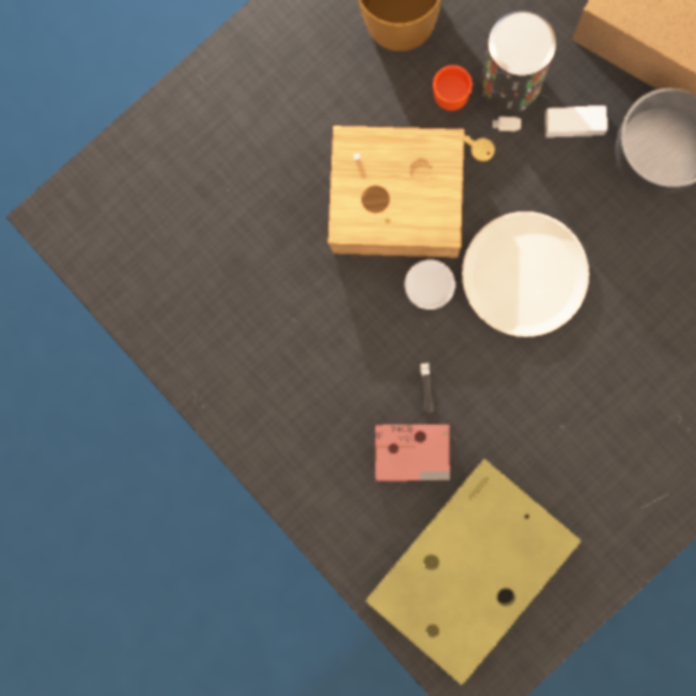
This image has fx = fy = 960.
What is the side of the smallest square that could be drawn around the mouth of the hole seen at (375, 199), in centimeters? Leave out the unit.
3
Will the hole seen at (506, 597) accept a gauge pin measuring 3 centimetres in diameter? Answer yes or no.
no
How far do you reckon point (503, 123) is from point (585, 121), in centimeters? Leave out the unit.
9
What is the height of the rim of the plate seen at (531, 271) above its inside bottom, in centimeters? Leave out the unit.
1
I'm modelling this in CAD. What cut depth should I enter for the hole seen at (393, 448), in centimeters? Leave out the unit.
1
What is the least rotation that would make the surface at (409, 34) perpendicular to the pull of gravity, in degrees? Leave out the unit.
86
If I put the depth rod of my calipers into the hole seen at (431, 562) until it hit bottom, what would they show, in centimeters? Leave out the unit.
1
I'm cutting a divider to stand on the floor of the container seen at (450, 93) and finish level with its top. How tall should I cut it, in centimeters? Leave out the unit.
2
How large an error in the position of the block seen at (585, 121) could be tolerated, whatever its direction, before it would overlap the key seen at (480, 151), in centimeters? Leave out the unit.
6
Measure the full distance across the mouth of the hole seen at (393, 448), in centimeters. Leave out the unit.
1
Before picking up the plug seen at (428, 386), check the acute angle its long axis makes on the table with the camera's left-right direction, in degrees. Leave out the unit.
85
